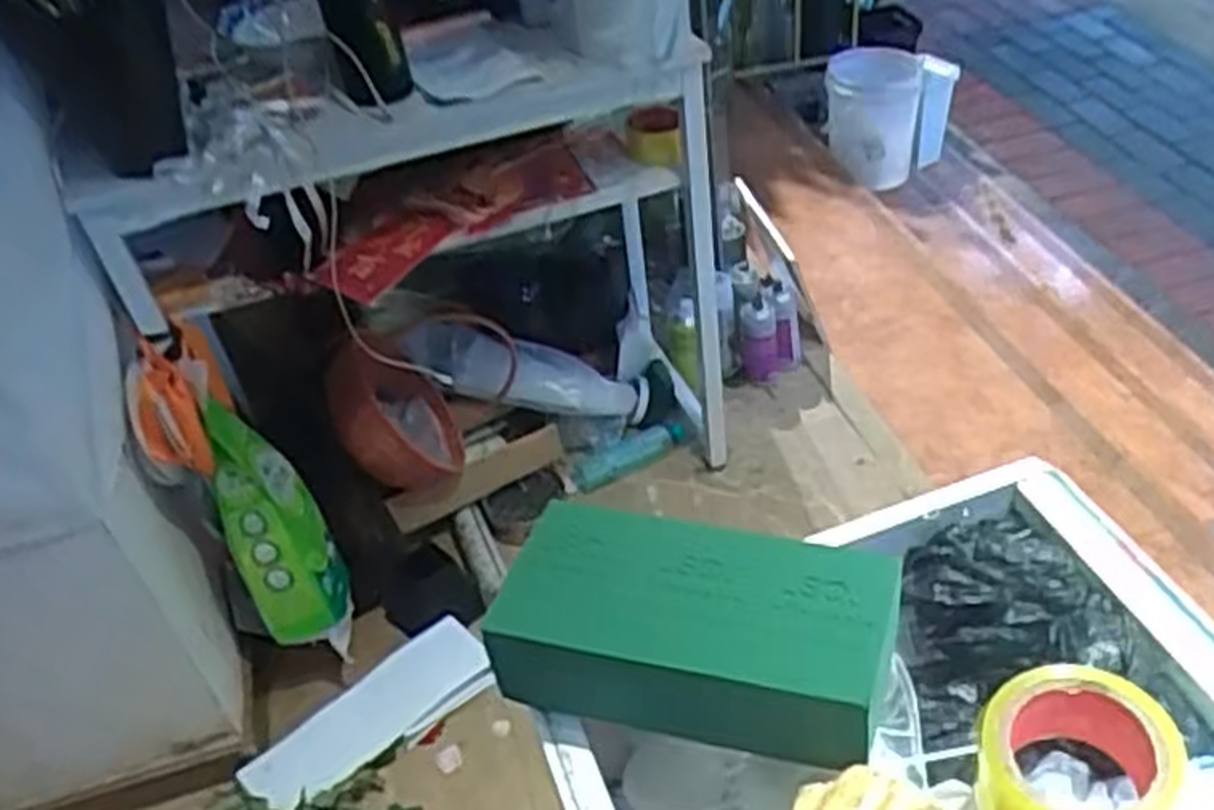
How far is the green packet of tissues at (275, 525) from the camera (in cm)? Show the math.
Endpoints: (228, 406), (342, 656)
Actual size ≈ 38.8 cm
Size in pixels = √((342 - 228)² + (656 - 406)²) = 275 px
Focal length ≈ 1090 px
Depth = focal length × actual size / size in pixels = 1090 × 38.8 / 275 = 153.8 cm
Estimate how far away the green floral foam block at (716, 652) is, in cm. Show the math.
Endpoints: (500, 589), (888, 668)
Actual size ≈ 23.5 cm
Size in pixels = √((888 - 500)² + (668 - 589)²) = 396 px
Depth = focal length × actual size / size in pixels = 1090 × 23.5 / 396 = 64.7 cm
